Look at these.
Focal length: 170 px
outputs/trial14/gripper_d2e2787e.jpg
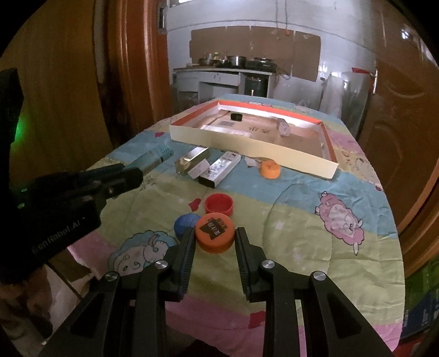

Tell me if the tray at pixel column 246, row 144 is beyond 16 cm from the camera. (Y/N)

Y

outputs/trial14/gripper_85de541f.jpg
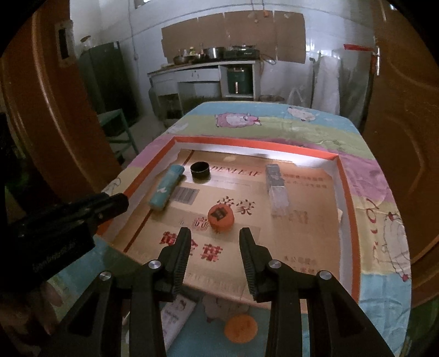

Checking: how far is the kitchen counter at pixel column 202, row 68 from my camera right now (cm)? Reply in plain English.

134.1 cm, roughly.

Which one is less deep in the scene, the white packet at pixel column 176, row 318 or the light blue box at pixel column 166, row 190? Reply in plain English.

The white packet is closer to the camera.

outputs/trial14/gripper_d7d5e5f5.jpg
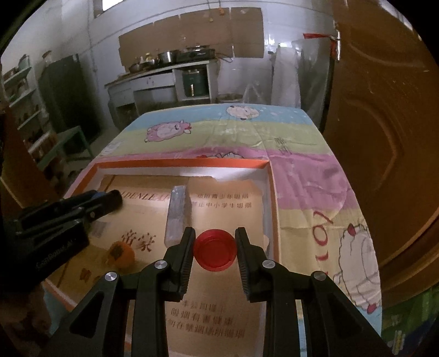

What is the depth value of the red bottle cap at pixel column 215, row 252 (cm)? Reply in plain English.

Depth: 11.3 cm.

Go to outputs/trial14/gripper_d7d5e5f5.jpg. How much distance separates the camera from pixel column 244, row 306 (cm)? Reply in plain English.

Looks like 12.3 cm.

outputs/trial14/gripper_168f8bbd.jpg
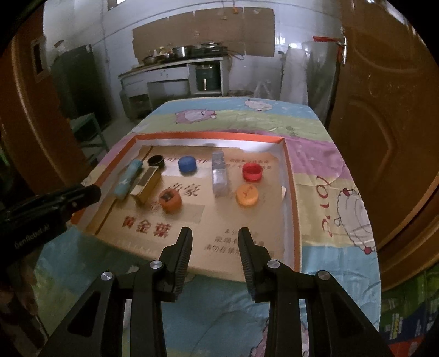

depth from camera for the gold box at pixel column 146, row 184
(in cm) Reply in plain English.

Looks like 23.3 cm.

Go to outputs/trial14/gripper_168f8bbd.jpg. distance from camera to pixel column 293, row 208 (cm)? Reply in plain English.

Roughly 18.1 cm from the viewpoint.

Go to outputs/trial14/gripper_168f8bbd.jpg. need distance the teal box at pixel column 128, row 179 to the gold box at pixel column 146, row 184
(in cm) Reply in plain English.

4.8 cm or so.

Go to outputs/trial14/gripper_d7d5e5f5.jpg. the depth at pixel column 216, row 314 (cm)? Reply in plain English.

The depth is 12.0 cm.

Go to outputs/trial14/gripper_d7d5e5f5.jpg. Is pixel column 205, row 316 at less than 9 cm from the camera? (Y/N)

N

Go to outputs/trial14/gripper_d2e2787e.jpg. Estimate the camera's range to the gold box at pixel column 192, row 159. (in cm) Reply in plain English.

Close to 23.7 cm.

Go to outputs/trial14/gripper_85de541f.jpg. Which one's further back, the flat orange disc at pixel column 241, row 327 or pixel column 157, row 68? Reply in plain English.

Pixel column 157, row 68 is deeper.

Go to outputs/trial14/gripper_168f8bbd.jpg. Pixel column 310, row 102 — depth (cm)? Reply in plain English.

Estimated at 126.2 cm.

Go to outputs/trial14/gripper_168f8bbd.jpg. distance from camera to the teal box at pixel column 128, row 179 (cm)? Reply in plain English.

Approximately 25.3 cm.

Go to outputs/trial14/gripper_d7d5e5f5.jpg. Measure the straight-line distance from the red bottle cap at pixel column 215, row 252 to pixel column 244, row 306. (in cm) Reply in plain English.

Approximately 6.6 cm.

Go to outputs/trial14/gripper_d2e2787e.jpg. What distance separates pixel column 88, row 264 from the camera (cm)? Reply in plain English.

Its depth is about 12.6 cm.

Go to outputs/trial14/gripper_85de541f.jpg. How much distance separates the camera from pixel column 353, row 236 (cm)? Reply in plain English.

I'd estimate 13.5 cm.

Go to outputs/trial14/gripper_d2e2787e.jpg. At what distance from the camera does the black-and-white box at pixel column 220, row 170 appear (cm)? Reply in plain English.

22.5 cm, roughly.

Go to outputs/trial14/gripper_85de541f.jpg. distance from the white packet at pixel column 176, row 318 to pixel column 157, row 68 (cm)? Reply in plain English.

Around 268.7 cm, point to point.

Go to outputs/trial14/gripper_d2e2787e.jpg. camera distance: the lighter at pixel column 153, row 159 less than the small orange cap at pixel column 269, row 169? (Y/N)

Y

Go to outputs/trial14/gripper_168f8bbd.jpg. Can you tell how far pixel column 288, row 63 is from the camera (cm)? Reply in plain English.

It's about 96.0 cm away.

